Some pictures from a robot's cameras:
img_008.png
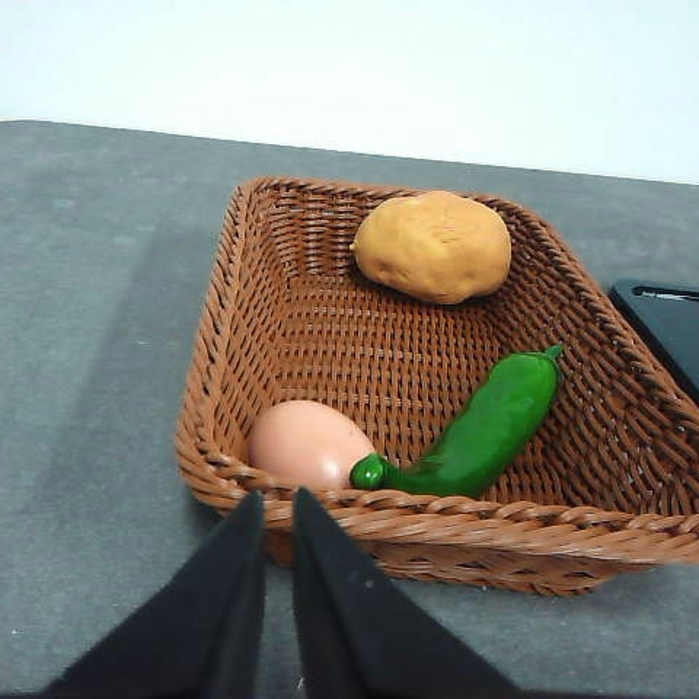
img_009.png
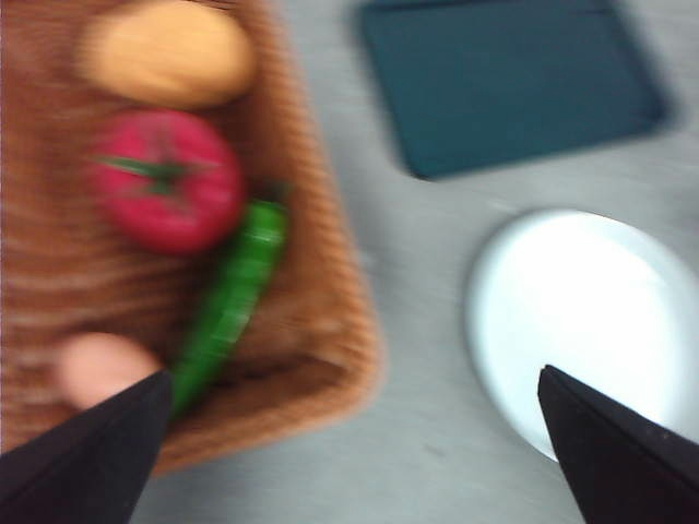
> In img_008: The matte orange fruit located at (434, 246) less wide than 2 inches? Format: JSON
{"value": false}
